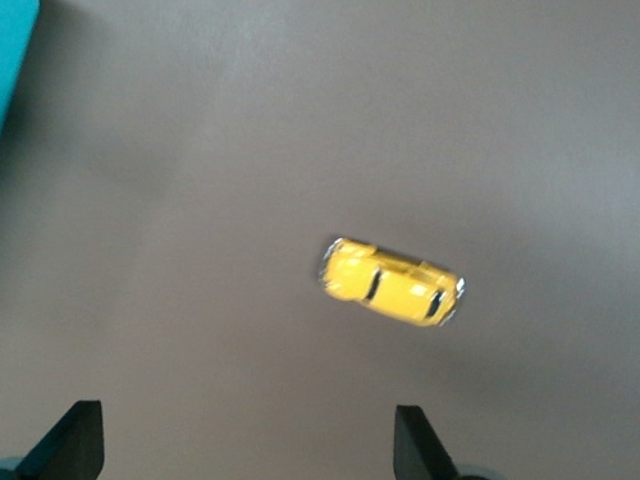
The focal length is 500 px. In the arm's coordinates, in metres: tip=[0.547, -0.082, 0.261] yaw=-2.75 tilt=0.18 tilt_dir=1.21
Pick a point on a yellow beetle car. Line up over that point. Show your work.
Yellow beetle car: pixel (414, 291)
Spot straight below the gripper: (306, 249)
Gap right in the image ~ 0.087 m
Gap up in the image ~ -0.028 m
Image right, in the arm's axes = (cos(yaw), sin(yaw)) = (cos(-2.75), sin(-2.75)) = (-0.924, -0.382)
Image up, in the arm's axes = (-sin(yaw), cos(yaw)) = (0.382, -0.924)
Move = gap right * image right + gap up * image up = 0.087 * (-0.924, -0.382) + (-0.028) * (0.382, -0.924) = (-0.091, -0.007) m
Goal = tip + move = (0.547, -0.082) + (-0.091, -0.007) = (0.456, -0.089) m
Distance to move = sqrt((-0.091)**2 + (-0.007)**2) = 0.091 m
Lined up already (within 0.02 m)? 0.091 >= 0.02, so no
